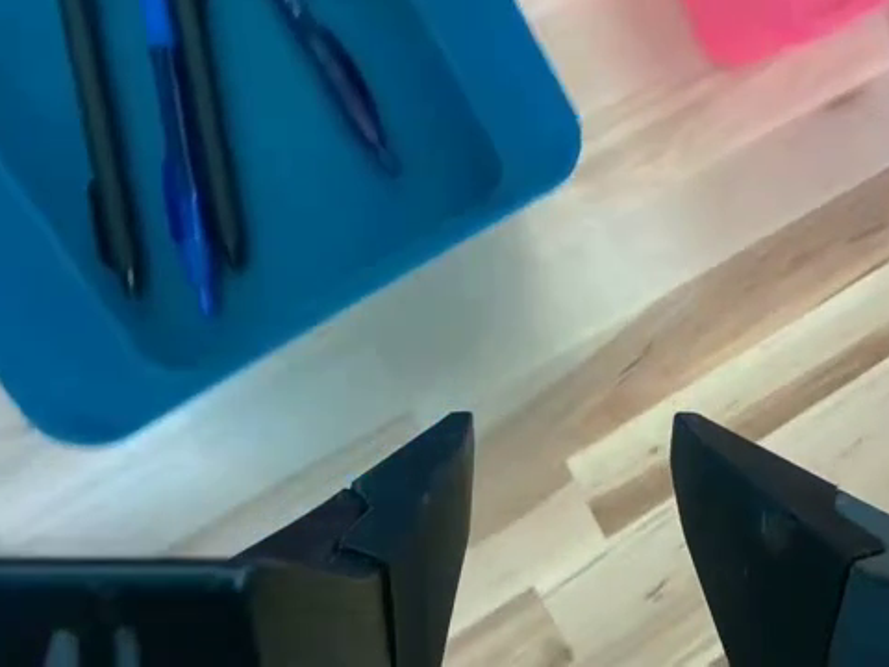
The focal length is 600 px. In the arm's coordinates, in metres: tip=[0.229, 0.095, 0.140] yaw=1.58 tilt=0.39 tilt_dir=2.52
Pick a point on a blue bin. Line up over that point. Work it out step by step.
Blue bin: pixel (99, 358)
Where the gripper would land: (468, 369)
Error right in the image ~ -0.136 m
Error up in the image ~ 0.008 m
Image right, in the arm's axes = (cos(yaw), sin(yaw)) = (cos(1.58), sin(1.58)) = (-0.009, 1.000)
Image up, in the arm's axes = (-sin(yaw), cos(yaw)) = (-1.000, -0.009)
Move = error right * image right + error up * image up = -0.136 * (-0.009, 1.000) + 0.008 * (-1.000, -0.009) = (-0.007, -0.136) m
New position = tip + move = (0.229, 0.095) + (-0.007, -0.136) = (0.222, -0.041) m
Distance to move = sqrt((-0.007)**2 + (-0.136)**2) = 0.136 m
Already lined up (within 0.02 m)? 0.136 >= 0.02, so no
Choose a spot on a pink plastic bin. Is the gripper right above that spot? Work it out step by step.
Pink plastic bin: pixel (756, 36)
Where the gripper would land: (468, 369)
Error right in the image ~ 0.137 m
Error up in the image ~ 0.155 m
Image right, in the arm's axes = (cos(yaw), sin(yaw)) = (cos(1.58), sin(1.58)) = (-0.009, 1.000)
Image up, in the arm's axes = (-sin(yaw), cos(yaw)) = (-1.000, -0.009)
Move = error right * image right + error up * image up = 0.137 * (-0.009, 1.000) + 0.155 * (-1.000, -0.009) = (-0.156, 0.136) m
New position = tip + move = (0.229, 0.095) + (-0.156, 0.136) = (0.073, 0.231) m
Distance to move = sqrt((-0.156)**2 + 0.136**2) = 0.207 m
Lined up (within 0.02 m)? 0.207 >= 0.02, so no
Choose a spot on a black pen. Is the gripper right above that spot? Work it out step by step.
Black pen: pixel (110, 201)
Where the gripper would land: (468, 369)
Error right in the image ~ -0.133 m
Error up in the image ~ 0.065 m
Image right, in the arm's axes = (cos(yaw), sin(yaw)) = (cos(1.58), sin(1.58)) = (-0.009, 1.000)
Image up, in the arm's axes = (-sin(yaw), cos(yaw)) = (-1.000, -0.009)
Move = error right * image right + error up * image up = -0.133 * (-0.009, 1.000) + 0.065 * (-1.000, -0.009) = (-0.064, -0.134) m
New position = tip + move = (0.229, 0.095) + (-0.064, -0.134) = (0.165, -0.039) m
Distance to move = sqrt((-0.064)**2 + (-0.134)**2) = 0.148 m
Lined up (within 0.02 m)? 0.148 >= 0.02, so no
